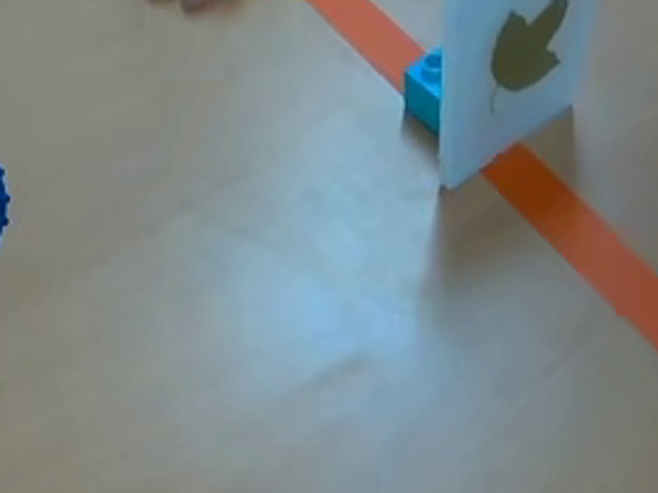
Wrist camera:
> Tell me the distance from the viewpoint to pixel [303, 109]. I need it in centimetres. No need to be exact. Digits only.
33
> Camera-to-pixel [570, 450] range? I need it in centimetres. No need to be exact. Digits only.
27
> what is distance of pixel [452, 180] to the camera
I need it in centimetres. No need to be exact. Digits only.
31
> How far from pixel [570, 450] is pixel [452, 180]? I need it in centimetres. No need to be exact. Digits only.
9
